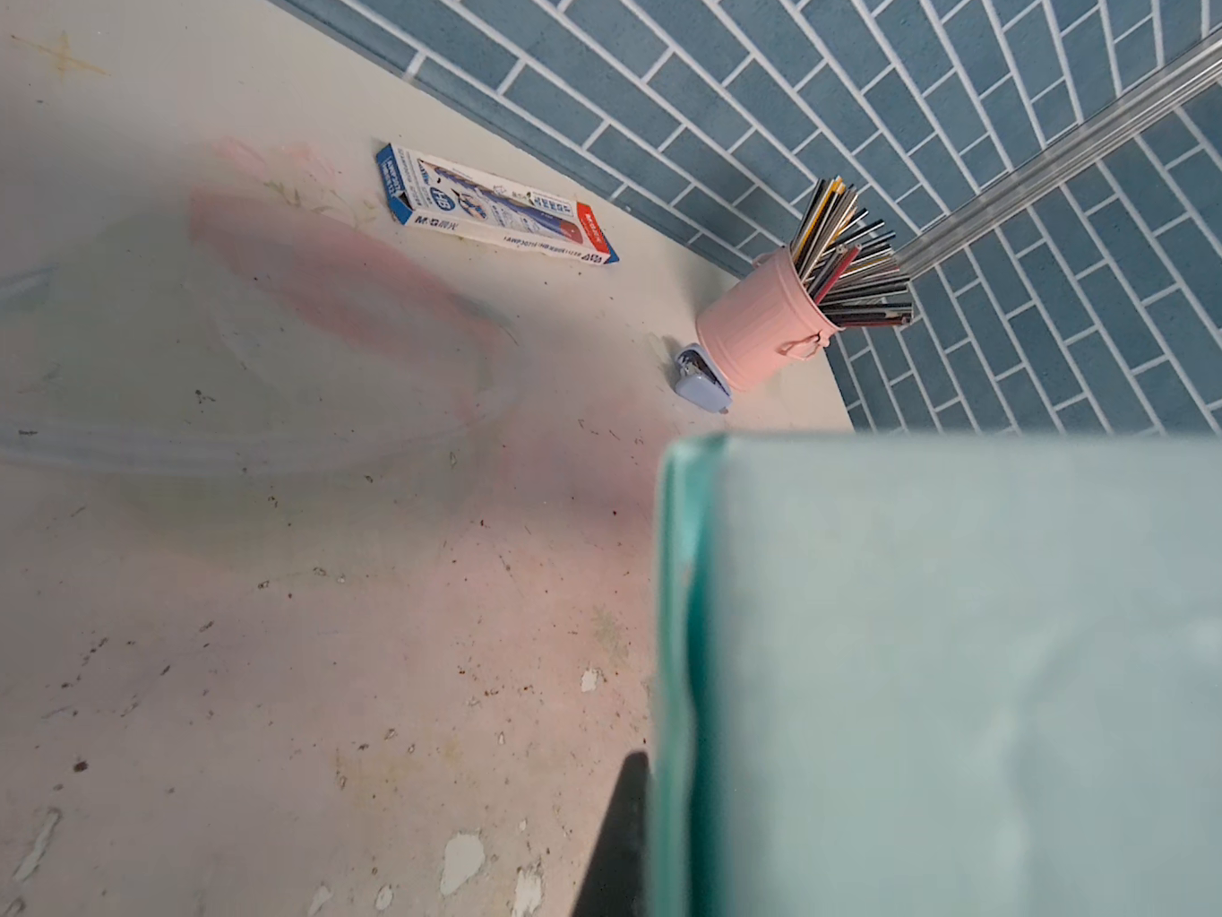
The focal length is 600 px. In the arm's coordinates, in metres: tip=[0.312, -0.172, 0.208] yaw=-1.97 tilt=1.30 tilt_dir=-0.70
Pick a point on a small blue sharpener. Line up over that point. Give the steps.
Small blue sharpener: at (703, 382)
Going straight down, the gripper lands at: (225, 889)
Error right in the picture ≈ 0.220 m
Error up in the picture ≈ 0.345 m
Picture right, in the arm's axes = (cos(yaw), sin(yaw)) = (cos(-1.97), sin(-1.97)) = (-0.389, -0.921)
Picture up, in the arm's axes = (-sin(yaw), cos(yaw)) = (0.921, -0.389)
Move = error right × picture right + error up × picture up = 0.220 × (-0.389, -0.921) + 0.345 × (0.921, -0.389) = (0.232, -0.337) m
Target = tip + move = (0.312, -0.172) + (0.232, -0.337) = (0.544, -0.509) m
Distance to move = √(0.232² + (-0.337)²) = 0.409 m
Lined up to begin with (within 0.02 m)? 0.409 ≥ 0.02, so no
